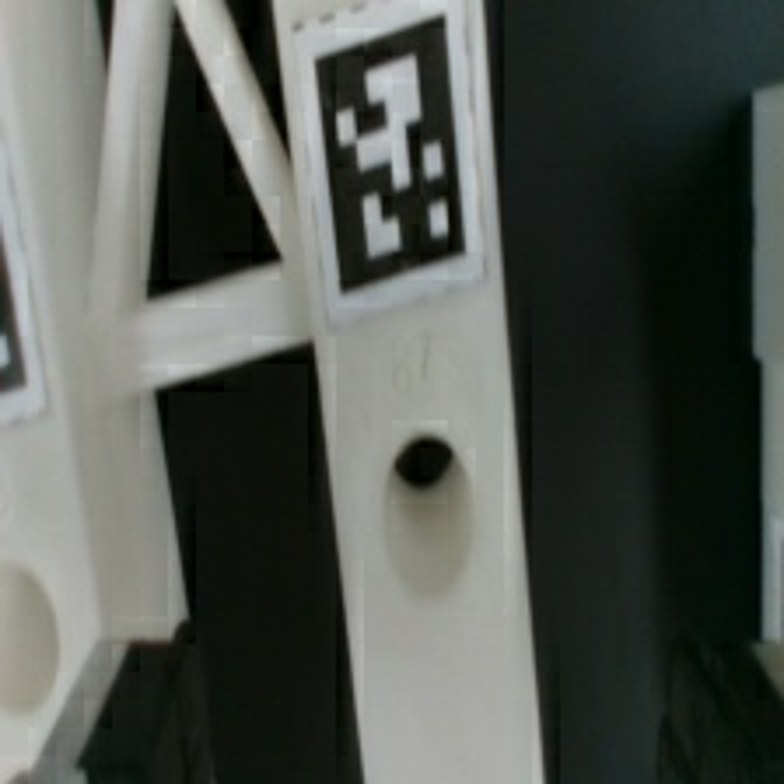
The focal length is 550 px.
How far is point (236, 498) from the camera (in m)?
0.121
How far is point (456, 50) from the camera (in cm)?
8.2
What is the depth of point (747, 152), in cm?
11.3
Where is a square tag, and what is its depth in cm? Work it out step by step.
Position in the image: (386, 103)
Edges: (308, 164), (472, 155)
Span in pixels = √((472 - 308)² + (164 - 155)²) = 164 px
Actual span ≈ 2.5 cm
Distance from the camera = focal length × actual span / span in pixels = 550 × 2.5 / 164 = 8.4 cm
